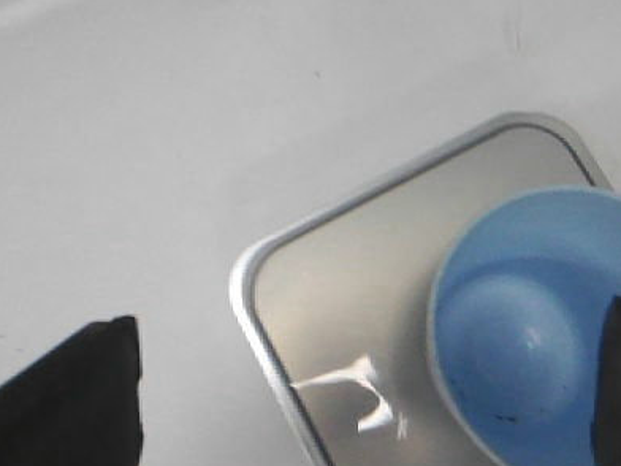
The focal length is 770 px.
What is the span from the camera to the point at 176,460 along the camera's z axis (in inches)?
11.78

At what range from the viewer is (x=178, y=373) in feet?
1.001

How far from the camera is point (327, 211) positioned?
0.922 ft

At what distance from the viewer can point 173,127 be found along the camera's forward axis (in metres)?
0.324

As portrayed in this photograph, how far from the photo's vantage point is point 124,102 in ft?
1.072

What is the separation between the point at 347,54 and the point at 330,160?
49mm

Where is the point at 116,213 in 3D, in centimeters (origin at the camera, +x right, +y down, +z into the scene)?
(-7.7, -0.8, 31.8)

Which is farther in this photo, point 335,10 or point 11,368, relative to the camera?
point 335,10

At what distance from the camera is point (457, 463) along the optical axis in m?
0.262

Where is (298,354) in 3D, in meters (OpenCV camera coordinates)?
(-0.004, 0.041, 0.271)

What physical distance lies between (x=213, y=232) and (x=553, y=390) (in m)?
0.143

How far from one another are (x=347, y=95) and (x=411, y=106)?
0.027 metres

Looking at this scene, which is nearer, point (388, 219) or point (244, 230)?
point (388, 219)

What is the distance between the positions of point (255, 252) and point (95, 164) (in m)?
0.087

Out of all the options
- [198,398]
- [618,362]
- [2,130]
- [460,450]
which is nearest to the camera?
[618,362]

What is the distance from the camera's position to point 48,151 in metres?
0.323

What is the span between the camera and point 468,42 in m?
0.327

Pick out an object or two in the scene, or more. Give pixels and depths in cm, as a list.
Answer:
- cup [577, 341]: 25.9 cm
- scale [349, 366]: 26.9 cm
